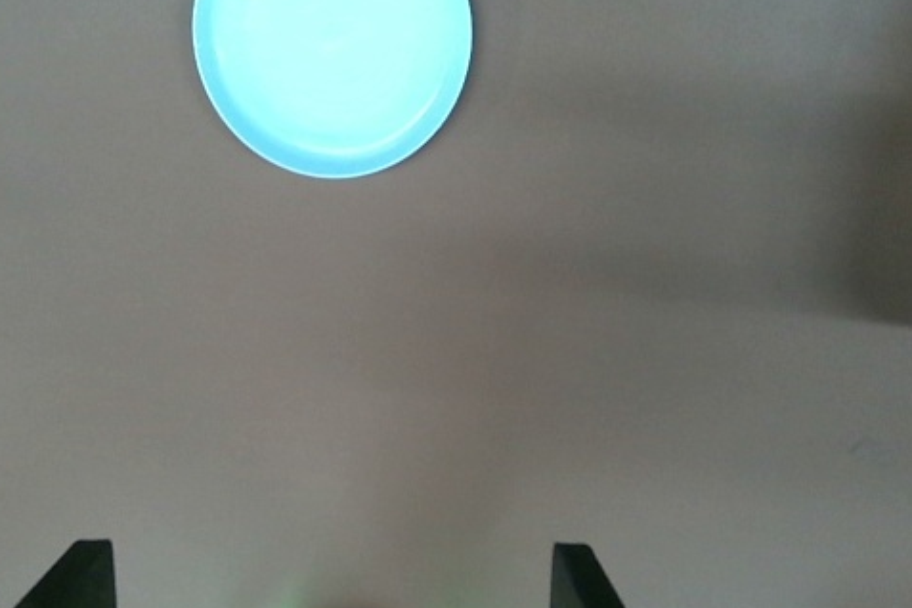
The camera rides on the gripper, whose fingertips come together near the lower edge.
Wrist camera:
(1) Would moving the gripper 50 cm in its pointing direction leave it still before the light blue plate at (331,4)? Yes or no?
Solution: No.
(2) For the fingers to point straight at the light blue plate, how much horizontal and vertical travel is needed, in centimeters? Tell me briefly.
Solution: Approximately 2.2 cm left and 23.2 cm up.
